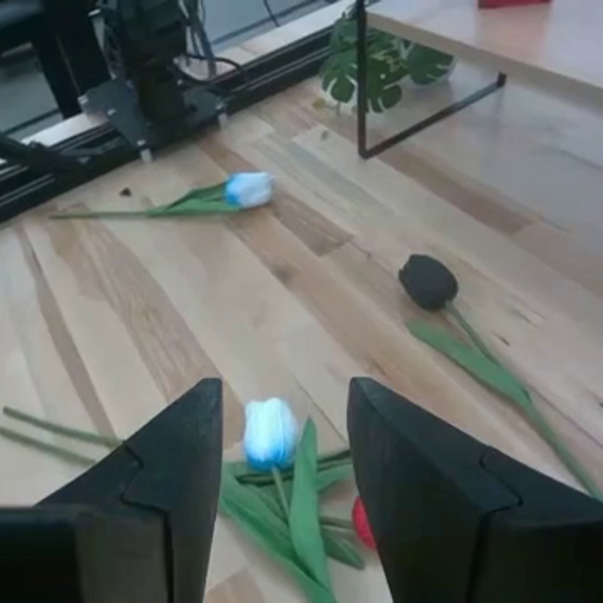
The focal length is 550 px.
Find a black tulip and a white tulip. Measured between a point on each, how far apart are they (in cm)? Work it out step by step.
Black tulip: pixel (427, 282), depth ≈ 40.3 cm
White tulip: pixel (250, 185), depth ≈ 52.7 cm
Offset across the image ≈ 16.2 cm
Depth offset = 52.7 - 40.3 = 12.4 cm
Distance = √(offset across the image² + depth offset²) = √(16.2² + 12.4²) = 20.4 cm
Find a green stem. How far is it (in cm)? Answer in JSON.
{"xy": [86, 436], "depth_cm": 40.4}
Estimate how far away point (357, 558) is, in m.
0.308
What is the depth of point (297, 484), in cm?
31.9
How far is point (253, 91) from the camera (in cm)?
69.0
